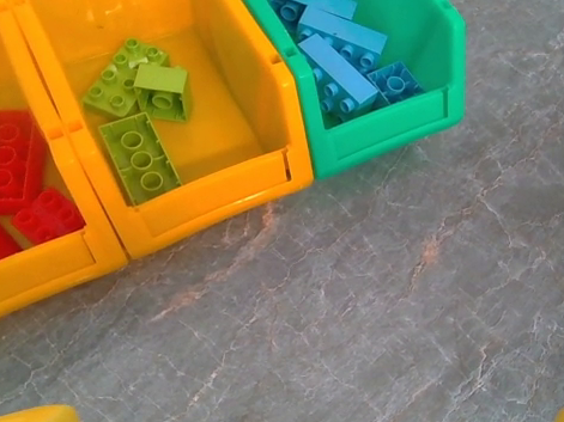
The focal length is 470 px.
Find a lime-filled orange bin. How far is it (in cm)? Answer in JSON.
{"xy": [262, 139], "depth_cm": 32.5}
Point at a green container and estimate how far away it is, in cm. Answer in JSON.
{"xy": [401, 2], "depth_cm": 32.4}
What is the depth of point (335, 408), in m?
0.280
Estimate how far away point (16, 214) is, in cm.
27.0
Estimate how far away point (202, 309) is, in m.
0.290
